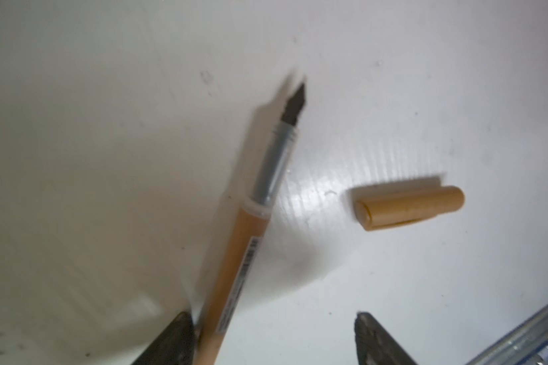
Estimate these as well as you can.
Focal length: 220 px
**the depth at the brown cap at pixel (409, 207)? Answer in a sentence.**
The camera depth at the brown cap at pixel (409, 207) is 10.0 cm.

**In which direction and by how much should the end effector translate sideways to align with the brown cap at pixel (409, 207)? Answer in a sentence.**
Measured left/right from the fingertips, the brown cap at pixel (409, 207) sits 6.0 cm right.

